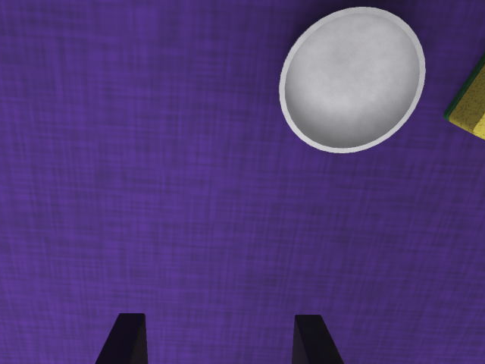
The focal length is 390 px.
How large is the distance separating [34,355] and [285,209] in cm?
25.6

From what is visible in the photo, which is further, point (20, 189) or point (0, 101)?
point (20, 189)

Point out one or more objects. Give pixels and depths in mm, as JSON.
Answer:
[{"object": "bowl", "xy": [351, 80], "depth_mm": 244}]

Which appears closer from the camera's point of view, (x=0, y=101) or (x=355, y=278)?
(x=0, y=101)

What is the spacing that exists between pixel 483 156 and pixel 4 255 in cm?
35.0

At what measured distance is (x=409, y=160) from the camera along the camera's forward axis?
10.77 inches

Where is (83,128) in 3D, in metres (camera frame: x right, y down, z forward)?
(-0.104, -0.035, 0.249)

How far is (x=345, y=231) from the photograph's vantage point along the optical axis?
0.295 metres

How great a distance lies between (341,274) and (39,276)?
0.776 feet

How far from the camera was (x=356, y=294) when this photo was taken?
0.321 metres

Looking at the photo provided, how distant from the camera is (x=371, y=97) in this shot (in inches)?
9.76

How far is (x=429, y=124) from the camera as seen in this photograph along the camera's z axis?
264mm

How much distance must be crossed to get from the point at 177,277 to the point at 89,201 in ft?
0.298

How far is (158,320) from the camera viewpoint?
1.058 feet

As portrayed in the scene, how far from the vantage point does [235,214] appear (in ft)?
0.931

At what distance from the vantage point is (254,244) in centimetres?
29.5

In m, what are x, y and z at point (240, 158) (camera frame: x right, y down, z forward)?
(-0.002, -0.016, 0.265)

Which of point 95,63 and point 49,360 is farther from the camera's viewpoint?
point 49,360
